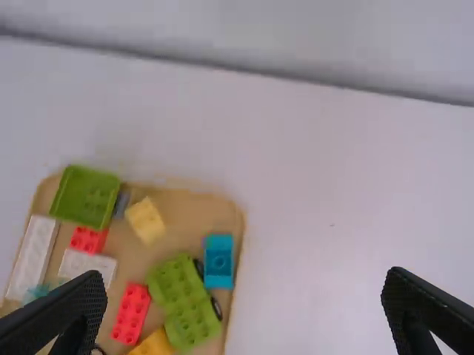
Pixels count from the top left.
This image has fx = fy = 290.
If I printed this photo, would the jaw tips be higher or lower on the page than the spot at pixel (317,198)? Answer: lower
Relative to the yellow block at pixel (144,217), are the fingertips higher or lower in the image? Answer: lower
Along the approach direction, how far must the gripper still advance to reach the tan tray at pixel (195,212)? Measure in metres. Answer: ~0.237 metres
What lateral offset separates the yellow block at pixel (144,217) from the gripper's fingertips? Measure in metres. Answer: 0.118 metres to the left
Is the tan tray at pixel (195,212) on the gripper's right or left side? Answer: left
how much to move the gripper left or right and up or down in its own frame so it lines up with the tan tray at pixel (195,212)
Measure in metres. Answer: 0.061 metres to the left and 0.123 metres down
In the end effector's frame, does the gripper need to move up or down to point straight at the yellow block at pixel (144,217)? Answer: down
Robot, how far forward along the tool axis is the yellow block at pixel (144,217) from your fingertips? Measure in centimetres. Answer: ~21.6 centimetres
